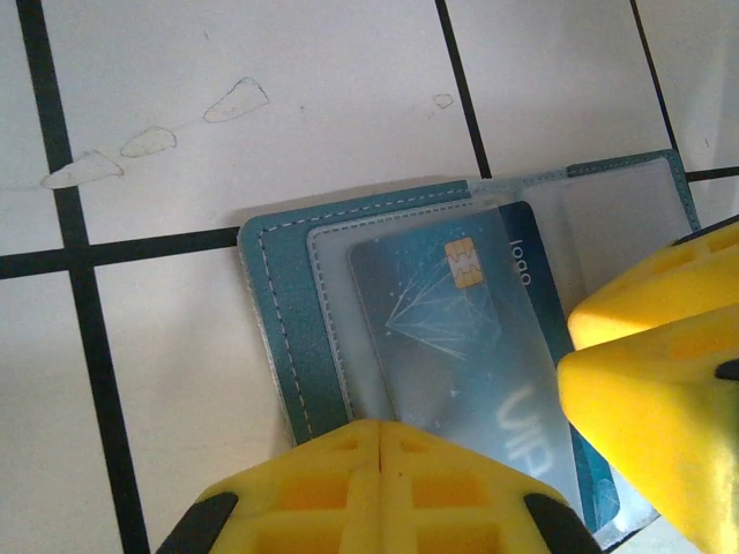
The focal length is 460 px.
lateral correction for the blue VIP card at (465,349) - 21 mm right.
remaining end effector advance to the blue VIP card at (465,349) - 17 mm.
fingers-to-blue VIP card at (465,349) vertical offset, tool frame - 12 mm up.
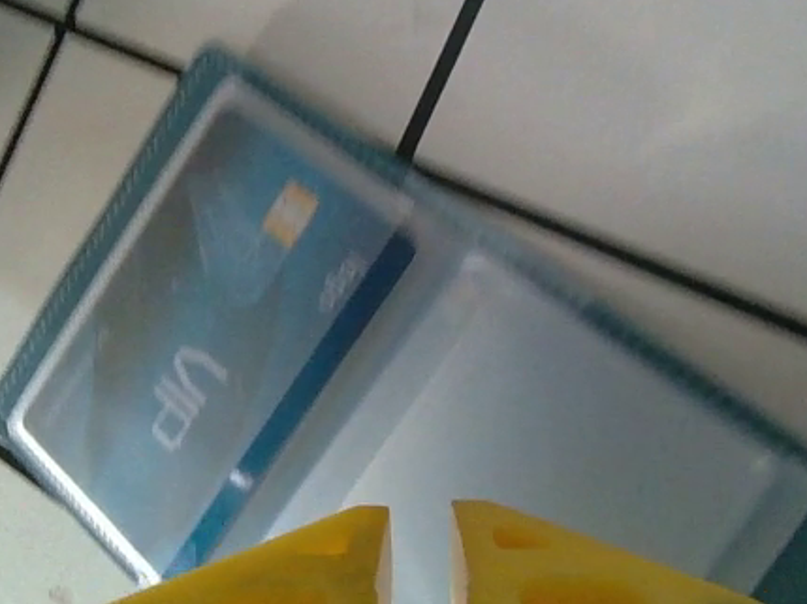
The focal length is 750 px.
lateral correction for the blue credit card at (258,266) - 31 mm left.
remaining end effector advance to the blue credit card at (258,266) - 65 mm.
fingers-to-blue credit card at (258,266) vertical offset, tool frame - 7 mm up.
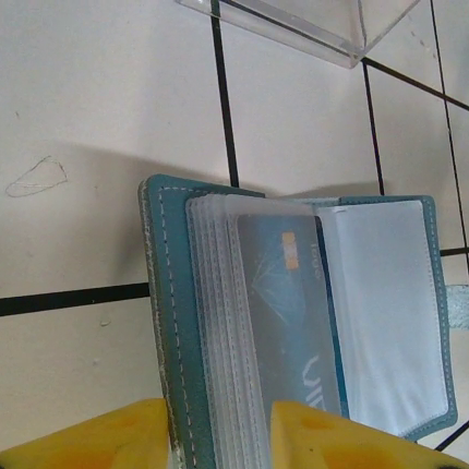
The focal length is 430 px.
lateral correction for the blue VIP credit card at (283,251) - 19 mm right.
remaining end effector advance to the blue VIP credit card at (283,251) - 43 mm.
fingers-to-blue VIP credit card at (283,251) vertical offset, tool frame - 21 mm up.
